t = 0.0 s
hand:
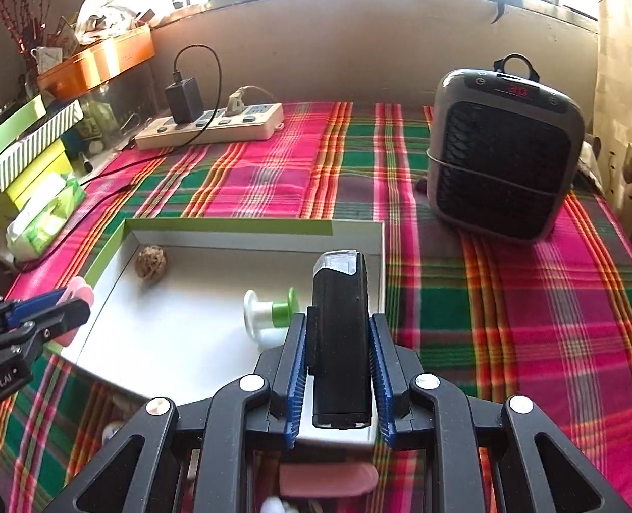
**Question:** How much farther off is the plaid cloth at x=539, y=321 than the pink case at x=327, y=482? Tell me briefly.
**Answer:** Estimated 6.0 cm.

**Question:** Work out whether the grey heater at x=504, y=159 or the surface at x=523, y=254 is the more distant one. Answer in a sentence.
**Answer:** The surface at x=523, y=254 lies farther out.

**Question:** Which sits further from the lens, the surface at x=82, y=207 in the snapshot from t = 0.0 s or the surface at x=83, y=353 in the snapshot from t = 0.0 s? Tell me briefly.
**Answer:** the surface at x=82, y=207 in the snapshot from t = 0.0 s

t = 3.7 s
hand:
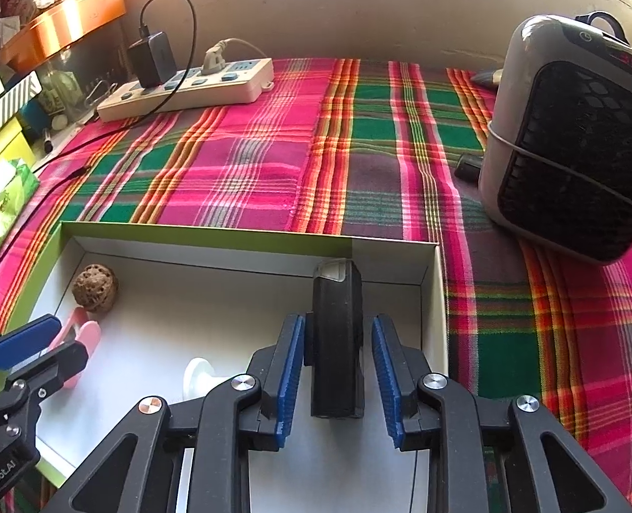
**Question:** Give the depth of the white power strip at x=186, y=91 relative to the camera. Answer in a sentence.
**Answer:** It's 29.1 cm away.

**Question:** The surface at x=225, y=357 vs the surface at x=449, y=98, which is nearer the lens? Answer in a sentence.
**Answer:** The surface at x=225, y=357 is closer to the camera.

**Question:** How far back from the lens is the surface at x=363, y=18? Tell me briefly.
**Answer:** About 34.9 cm from the camera.

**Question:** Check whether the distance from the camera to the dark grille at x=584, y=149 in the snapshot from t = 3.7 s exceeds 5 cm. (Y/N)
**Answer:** Y

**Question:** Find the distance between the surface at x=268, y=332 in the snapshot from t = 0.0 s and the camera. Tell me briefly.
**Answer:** Around 20.4 cm.

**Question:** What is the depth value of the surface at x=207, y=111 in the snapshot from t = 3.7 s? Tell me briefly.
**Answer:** Approximately 28.9 cm.

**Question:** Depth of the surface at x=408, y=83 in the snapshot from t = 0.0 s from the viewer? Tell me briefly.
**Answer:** Around 46.8 cm.

